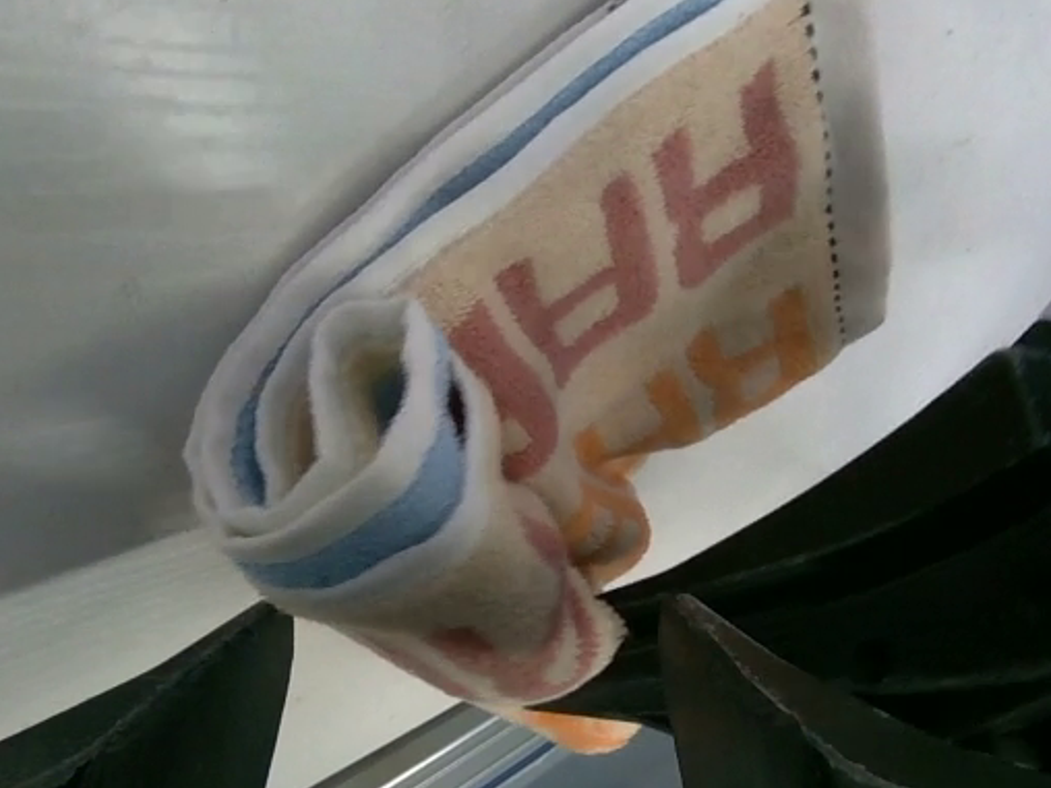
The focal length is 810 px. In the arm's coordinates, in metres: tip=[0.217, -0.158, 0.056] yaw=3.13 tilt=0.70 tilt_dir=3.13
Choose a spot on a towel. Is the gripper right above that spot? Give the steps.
Towel: at (598, 271)
Spot straight below the gripper: (477, 603)
Offset right in the image ≈ 0.059 m
Offset up in the image ≈ 0.030 m
Image right, in the arm's axes = (cos(yaw), sin(yaw)) = (cos(3.13), sin(3.13)) = (-1.000, 0.012)
Image up, in the arm's axes = (-sin(yaw), cos(yaw)) = (-0.012, -1.000)
Move = offset right × image right + offset up × image up = 0.059 × (-1.000, 0.012) + 0.030 × (-0.012, -1.000) = (-0.059, -0.029) m
New position = tip + move = (0.217, -0.158) + (-0.059, -0.029) = (0.158, -0.187) m
Length of the move = √((-0.059)² + (-0.029)²) = 0.066 m
Lined up (within 0.02 m)? 0.066 ≥ 0.02, so no
